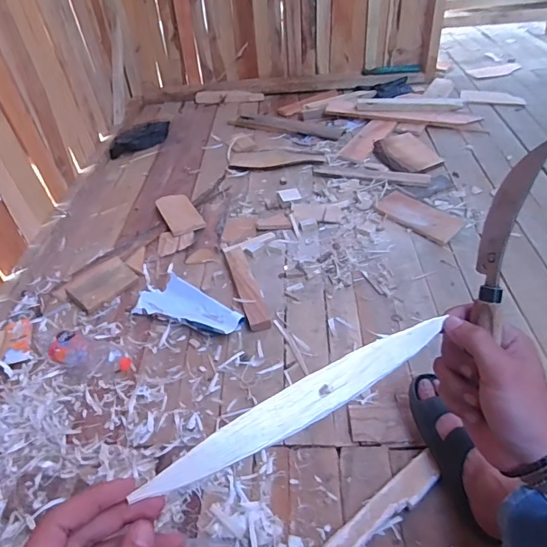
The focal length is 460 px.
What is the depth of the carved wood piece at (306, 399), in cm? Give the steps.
Endpoints: (127, 501), (442, 326)
Actual span ~ 24.2 cm
Apparent span = sqrt((442 - 127)**2 + (501 - 326)**2) = 360 px
Distance from the camera = focal length * actual span / apparent span = 460 * 24.2 / 360 = 30.9 cm
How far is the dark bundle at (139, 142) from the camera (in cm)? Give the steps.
Endpoints: (109, 146), (169, 128)
Actual span ~ 23.8 cm
Apparent span = sqrt((169 - 109)**2 + (146 - 128)**2) = 63 px
Distance from the camera = focal length * actual span / apparent span = 460 * 23.8 / 63 = 173.8 cm
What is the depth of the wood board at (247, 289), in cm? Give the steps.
Endpoints: (232, 249), (262, 330)
Actual span ~ 21.0 cm
Apparent span = sqrt((262 - 232)**2 + (330 - 249)**2) = 86 px
Distance from the camera = focal length * actual span / apparent span = 460 * 21.0 / 86 = 112.3 cm
